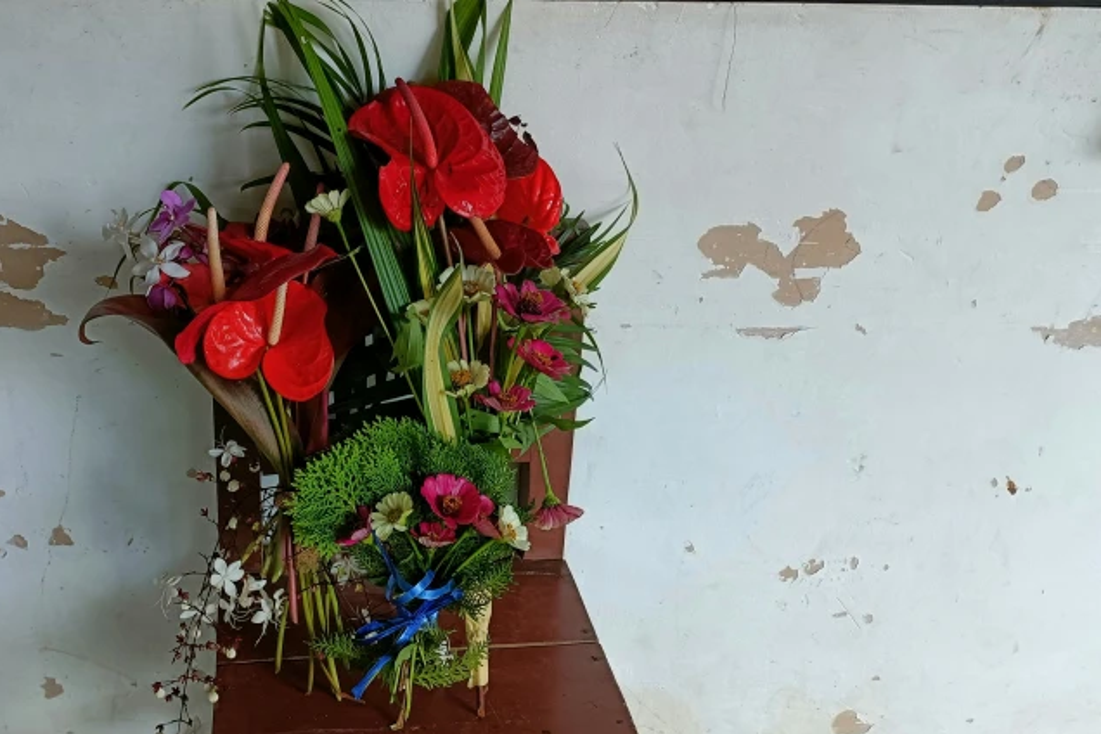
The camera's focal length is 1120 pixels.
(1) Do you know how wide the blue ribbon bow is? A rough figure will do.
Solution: 0.09 m
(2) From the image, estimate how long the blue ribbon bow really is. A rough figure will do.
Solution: 0.13 m
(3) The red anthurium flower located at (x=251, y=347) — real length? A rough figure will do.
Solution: 0.14 m
